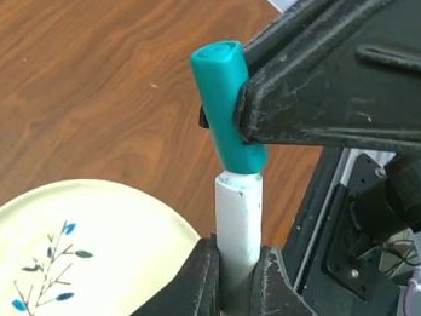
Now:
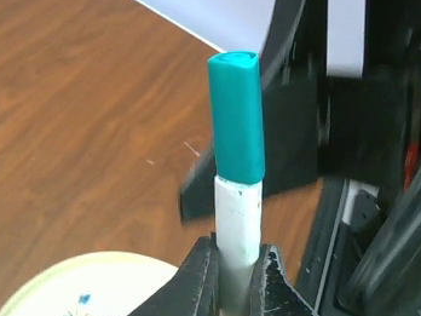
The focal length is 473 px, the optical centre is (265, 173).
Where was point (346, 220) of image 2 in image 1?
[344, 182]
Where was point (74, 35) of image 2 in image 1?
out of view
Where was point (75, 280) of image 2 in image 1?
[60, 206]
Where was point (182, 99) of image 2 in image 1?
[194, 20]
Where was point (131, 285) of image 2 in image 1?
[120, 219]
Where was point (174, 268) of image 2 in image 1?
[168, 207]
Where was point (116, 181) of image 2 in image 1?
[115, 100]
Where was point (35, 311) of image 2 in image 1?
[13, 235]
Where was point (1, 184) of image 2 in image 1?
out of view
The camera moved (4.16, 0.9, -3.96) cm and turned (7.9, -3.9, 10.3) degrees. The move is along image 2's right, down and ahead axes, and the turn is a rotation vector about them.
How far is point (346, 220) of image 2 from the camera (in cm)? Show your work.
Same point in image 1: (344, 182)
Lens distortion: small
Corrected for the turn = (344, 182) rotated by (-7.9, 3.9, -10.3) degrees = (385, 230)
Shift in x = 385 - 346 = 39 px
Pixels from centre = 385 - 265 = 120 px
Depth = (focal length · move right - pixels from centre · move ahead) / shift = (473 · 4.16 - 120 · (-3.96)) / 39 = (1967.68 - (-475.2)) / 39 = 2442.88 / 39 = 62.6 cm
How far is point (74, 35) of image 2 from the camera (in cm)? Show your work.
Same point in image 1: out of view, so can't triangulate
Estimated depth ≈ 61.8 cm
